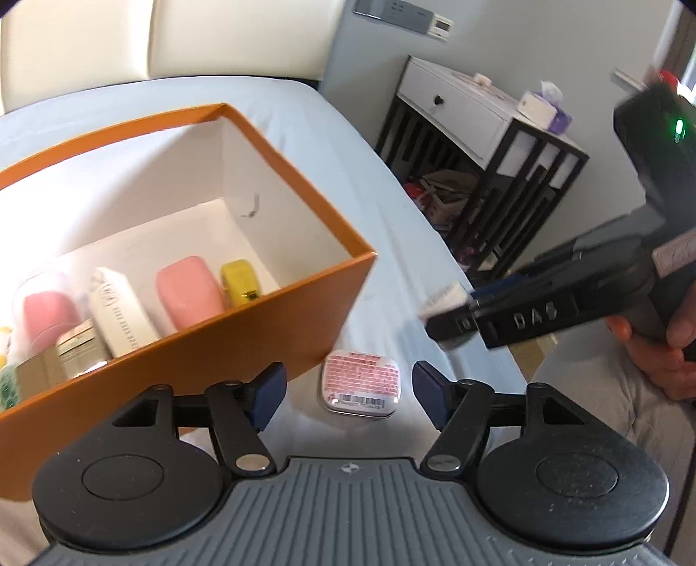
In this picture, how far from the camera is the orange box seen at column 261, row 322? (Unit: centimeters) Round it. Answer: 14
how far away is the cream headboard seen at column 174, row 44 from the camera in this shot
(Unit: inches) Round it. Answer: 21
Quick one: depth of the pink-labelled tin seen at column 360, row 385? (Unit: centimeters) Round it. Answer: 23
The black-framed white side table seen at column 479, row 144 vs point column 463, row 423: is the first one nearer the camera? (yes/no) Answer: No.
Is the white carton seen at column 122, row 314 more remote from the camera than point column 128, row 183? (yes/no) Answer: No.
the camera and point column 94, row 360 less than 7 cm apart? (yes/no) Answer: No.
